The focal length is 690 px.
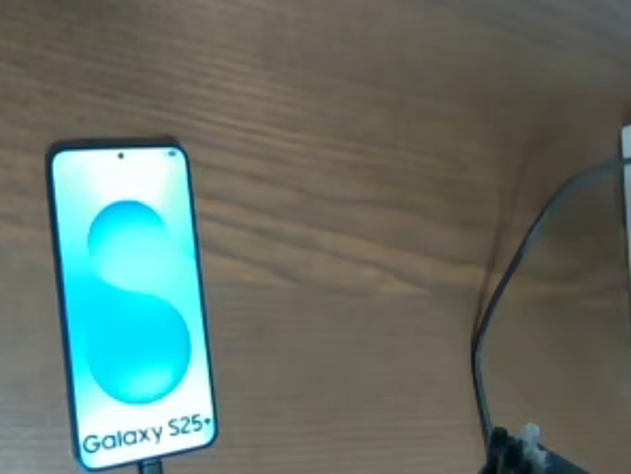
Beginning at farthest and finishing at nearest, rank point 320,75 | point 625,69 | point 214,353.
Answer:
point 625,69 → point 320,75 → point 214,353

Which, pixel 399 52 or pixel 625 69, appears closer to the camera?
pixel 399 52

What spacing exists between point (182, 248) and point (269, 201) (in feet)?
0.219

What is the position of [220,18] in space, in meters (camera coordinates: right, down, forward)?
(-0.055, -0.124, 0.391)

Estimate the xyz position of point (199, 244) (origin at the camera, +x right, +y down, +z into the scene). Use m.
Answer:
(-0.063, 0.004, 0.369)

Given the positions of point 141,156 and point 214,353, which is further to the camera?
point 214,353

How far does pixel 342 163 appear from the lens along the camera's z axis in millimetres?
430

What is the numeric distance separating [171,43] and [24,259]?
0.470ft

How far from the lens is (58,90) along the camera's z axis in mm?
331

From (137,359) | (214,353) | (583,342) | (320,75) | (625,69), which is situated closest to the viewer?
(137,359)

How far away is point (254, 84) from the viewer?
39.9 centimetres

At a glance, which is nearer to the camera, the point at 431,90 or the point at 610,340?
the point at 431,90

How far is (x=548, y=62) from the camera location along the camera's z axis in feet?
1.801

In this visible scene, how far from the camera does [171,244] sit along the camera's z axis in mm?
348

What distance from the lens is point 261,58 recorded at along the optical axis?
404mm

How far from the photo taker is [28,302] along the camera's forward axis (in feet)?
1.027

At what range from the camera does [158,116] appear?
0.362 meters

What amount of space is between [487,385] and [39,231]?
12.06 inches

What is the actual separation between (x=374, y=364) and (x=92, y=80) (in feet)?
0.760

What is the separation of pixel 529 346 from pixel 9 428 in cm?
34.8

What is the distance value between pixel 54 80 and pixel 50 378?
148mm

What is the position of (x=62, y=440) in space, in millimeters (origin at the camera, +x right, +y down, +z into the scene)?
(-121, 98, 317)

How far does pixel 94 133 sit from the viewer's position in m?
0.341
